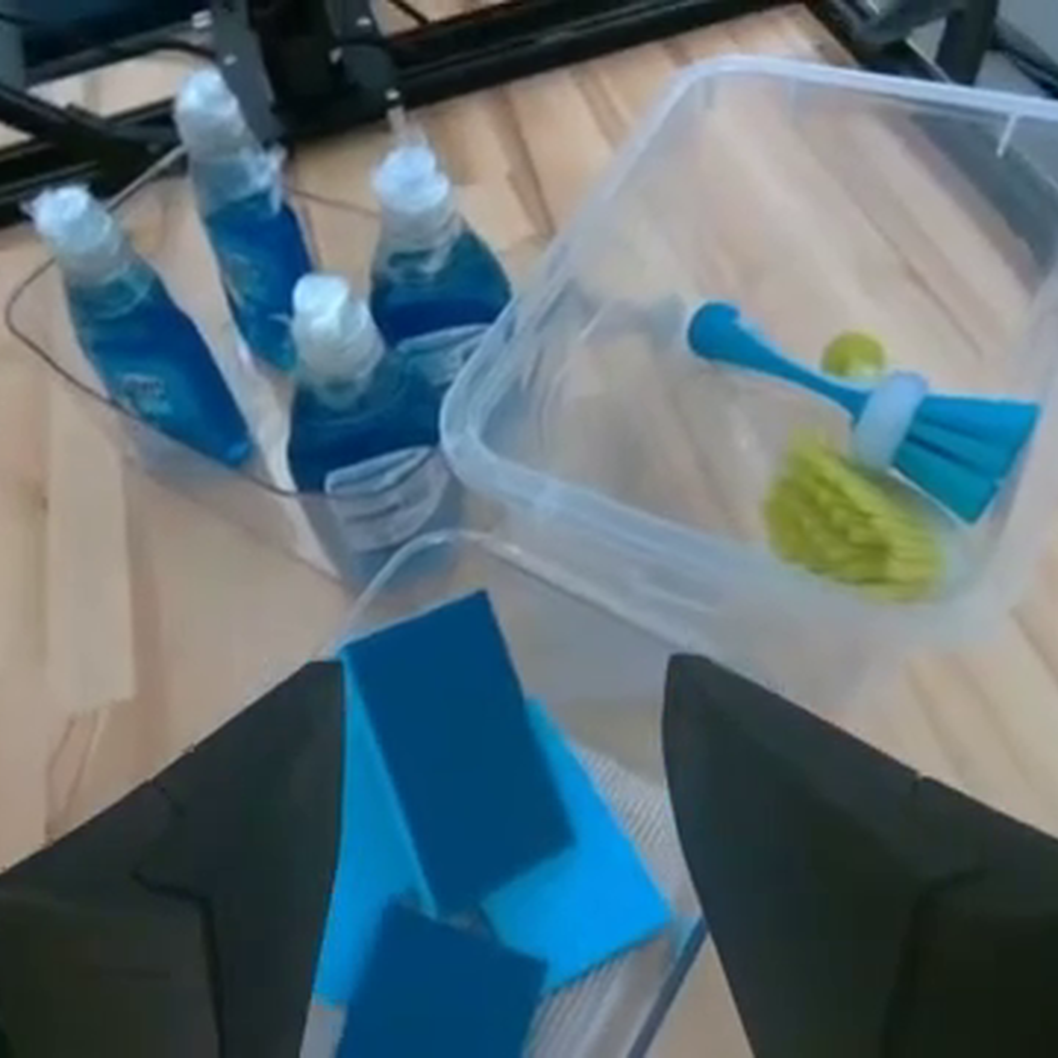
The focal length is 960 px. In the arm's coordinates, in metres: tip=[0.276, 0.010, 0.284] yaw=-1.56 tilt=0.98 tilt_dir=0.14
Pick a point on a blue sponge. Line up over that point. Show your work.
Blue sponge: at (433, 671)
Where the gripper would land: (593, 1048)
Offset right in the image ≈ -0.045 m
Offset up in the image ≈ 0.114 m
Image right, in the arm's axes = (cos(yaw), sin(yaw)) = (cos(-1.56), sin(-1.56)) = (0.011, -1.000)
Image up, in the arm's axes = (-sin(yaw), cos(yaw)) = (1.000, 0.011)
Move = offset right × image right + offset up × image up = -0.045 × (0.011, -1.000) + 0.114 × (1.000, 0.011) = (0.114, 0.046) m
Target = tip + move = (0.276, 0.010) + (0.114, 0.046) = (0.390, 0.056) m
Distance to move = √(0.114² + 0.046²) = 0.123 m
Lined up before the move (within 0.02 m)? 0.123 ≥ 0.02, so no
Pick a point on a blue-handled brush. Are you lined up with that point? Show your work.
Blue-handled brush: at (947, 439)
Where the gripper would land: (593, 1048)
Offset right in the image ≈ 0.120 m
Offset up in the image ≈ 0.137 m
Image right, in the arm's axes = (cos(yaw), sin(yaw)) = (cos(-1.56), sin(-1.56)) = (0.011, -1.000)
Image up, in the arm's axes = (-sin(yaw), cos(yaw)) = (1.000, 0.011)
Move = offset right × image right + offset up × image up = 0.120 × (0.011, -1.000) + 0.137 × (1.000, 0.011) = (0.138, -0.118) m
Target = tip + move = (0.276, 0.010) + (0.138, -0.118) = (0.414, -0.108) m
Distance to move = √(0.138² + (-0.118)²) = 0.182 m
Lined up (within 0.02 m)? 0.182 ≥ 0.02, so no
